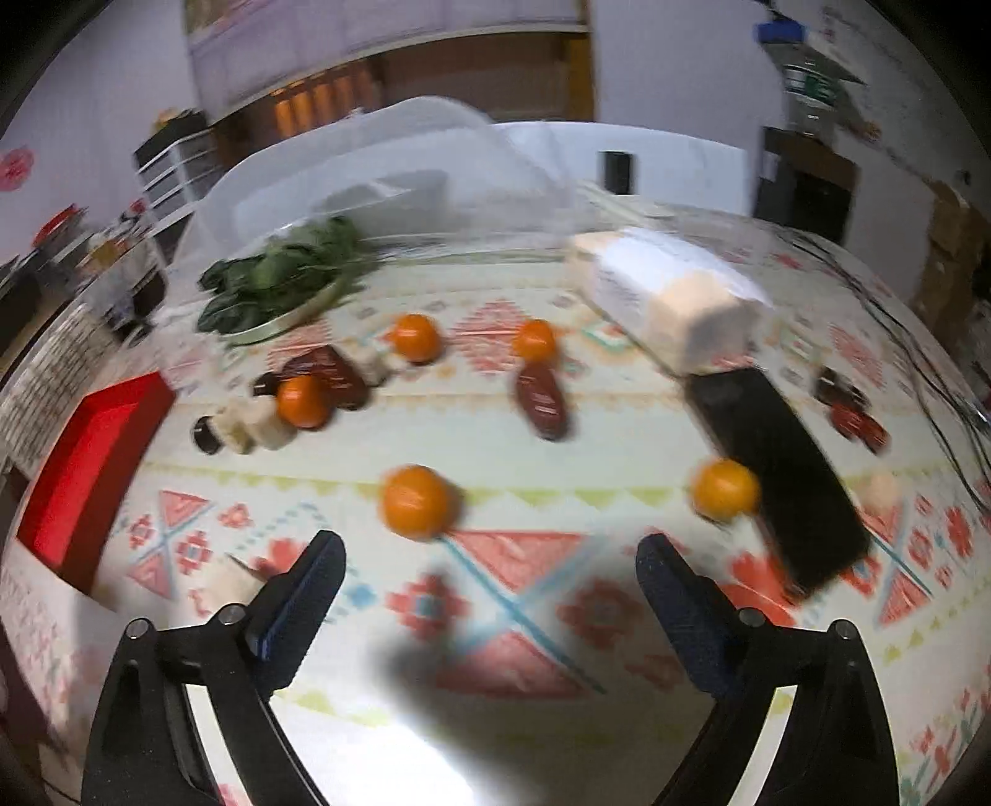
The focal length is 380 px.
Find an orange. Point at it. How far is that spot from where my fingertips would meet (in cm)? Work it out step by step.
Where the fingertips would meet: pixel (492, 532), depth ~ 12.9 cm
Orange: pixel (414, 501), depth ~ 16.7 cm
Forward = object depth - fingertip depth = 16.7 - 12.9 = 3.8 cm
Right of the fingertips ~ -3.5 cm
Down from the fingertips ~ -0.4 cm
Straight-line distance = sqrt(forward**2 + right**2 + down**2) = sqrt(3.8**2 + (-3.5)**2 + (-0.4)**2) = 5.2 cm
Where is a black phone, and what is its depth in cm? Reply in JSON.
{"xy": [781, 459], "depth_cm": 17.3}
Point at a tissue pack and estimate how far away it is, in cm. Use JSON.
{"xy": [669, 298], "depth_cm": 21.1}
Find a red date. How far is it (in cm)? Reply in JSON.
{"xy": [541, 397], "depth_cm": 20.7}
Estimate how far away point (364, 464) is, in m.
0.220
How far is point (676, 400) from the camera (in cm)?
22.7
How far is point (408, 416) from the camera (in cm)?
24.1
